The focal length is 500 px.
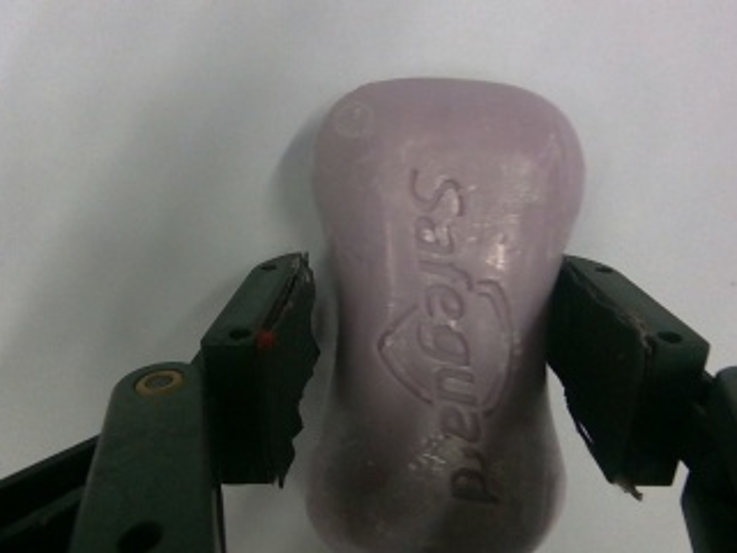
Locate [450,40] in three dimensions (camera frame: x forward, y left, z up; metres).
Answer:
(0.109, -0.018, 0.052)

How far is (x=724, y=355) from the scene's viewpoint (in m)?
0.12

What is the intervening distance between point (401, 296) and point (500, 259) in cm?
1.7

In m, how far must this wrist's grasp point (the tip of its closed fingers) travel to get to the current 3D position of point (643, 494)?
0.07

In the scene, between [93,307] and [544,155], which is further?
[93,307]

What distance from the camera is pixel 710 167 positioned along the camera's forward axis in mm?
112

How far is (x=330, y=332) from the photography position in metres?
0.10

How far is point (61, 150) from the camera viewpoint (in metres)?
0.11

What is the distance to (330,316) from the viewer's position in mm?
99

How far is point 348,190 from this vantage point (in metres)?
0.08

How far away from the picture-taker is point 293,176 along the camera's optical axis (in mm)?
110

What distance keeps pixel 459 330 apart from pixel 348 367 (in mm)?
19

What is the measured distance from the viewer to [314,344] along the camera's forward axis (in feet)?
0.31

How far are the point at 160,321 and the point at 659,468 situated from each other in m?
0.10

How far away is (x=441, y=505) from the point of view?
0.08 meters

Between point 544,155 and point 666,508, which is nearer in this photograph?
point 544,155

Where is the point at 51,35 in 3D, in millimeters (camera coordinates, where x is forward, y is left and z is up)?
(108, 67, 51)

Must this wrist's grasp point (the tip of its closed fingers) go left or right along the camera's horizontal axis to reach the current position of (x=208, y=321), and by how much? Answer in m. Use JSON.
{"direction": "left", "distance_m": 0.049}

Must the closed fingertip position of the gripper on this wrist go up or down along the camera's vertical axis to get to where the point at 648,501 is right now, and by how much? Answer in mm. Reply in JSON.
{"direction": "down", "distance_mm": 46}

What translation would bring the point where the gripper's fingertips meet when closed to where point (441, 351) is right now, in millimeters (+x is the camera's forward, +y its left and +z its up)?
(-32, 1, -5)

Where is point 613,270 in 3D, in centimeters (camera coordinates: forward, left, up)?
(8.6, -4.3, 0.1)

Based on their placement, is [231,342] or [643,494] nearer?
[231,342]

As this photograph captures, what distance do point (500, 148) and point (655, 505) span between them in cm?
9.6

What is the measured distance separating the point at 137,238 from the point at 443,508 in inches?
3.29

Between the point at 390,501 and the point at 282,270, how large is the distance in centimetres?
4.3
